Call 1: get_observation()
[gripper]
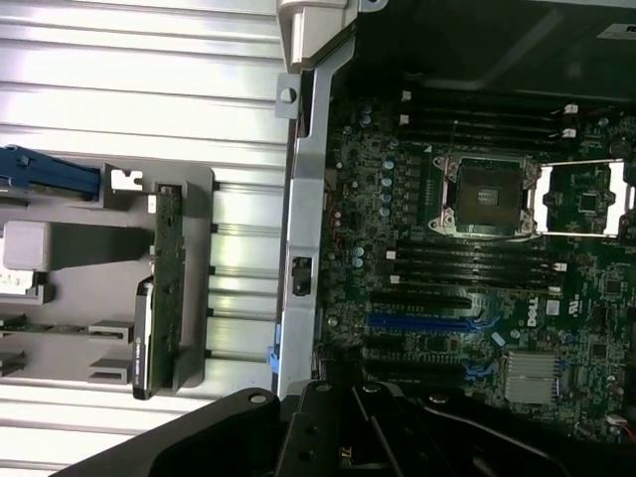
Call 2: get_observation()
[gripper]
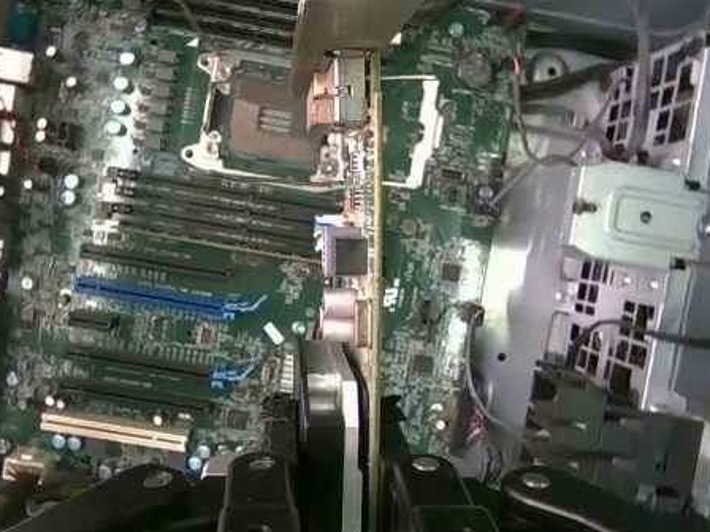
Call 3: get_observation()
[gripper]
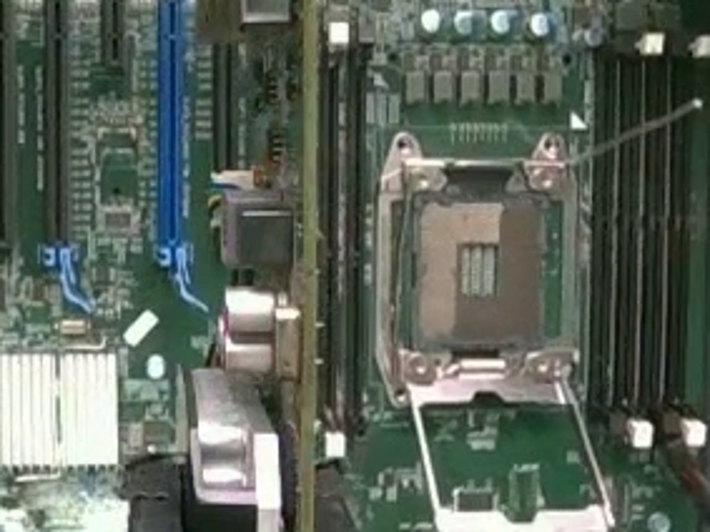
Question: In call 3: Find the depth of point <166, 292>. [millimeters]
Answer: 362 millimeters

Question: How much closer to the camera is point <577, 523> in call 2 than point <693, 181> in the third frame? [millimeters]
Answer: 306 millimeters

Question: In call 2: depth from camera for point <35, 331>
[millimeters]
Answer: 359 millimeters

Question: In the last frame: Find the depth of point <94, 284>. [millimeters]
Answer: 355 millimeters

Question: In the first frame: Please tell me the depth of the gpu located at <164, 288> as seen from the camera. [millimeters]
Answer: 302 millimeters

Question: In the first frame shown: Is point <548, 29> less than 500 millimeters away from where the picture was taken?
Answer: yep

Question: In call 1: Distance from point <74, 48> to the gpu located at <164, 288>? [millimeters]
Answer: 254 millimeters

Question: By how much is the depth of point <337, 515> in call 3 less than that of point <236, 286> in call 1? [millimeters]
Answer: 234 millimeters

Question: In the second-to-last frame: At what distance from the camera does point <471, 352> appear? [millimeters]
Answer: 400 millimeters

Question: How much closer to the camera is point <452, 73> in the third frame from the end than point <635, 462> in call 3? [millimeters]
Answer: 92 millimeters

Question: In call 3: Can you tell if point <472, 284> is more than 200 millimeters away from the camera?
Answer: yep

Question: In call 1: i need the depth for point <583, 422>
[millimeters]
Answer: 352 millimeters

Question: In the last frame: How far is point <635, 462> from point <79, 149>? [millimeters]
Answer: 245 millimeters

